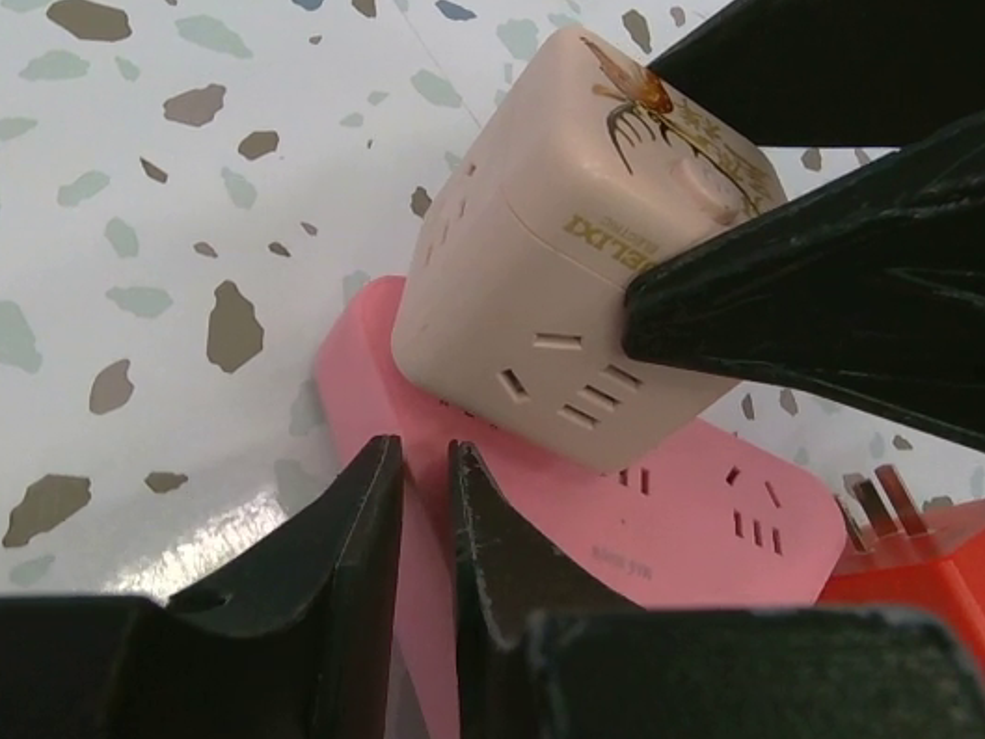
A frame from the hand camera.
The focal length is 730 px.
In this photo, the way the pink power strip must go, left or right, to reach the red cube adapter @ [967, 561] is right.
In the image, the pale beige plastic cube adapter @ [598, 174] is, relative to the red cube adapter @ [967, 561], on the left.
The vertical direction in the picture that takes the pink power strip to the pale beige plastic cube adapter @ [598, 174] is up.
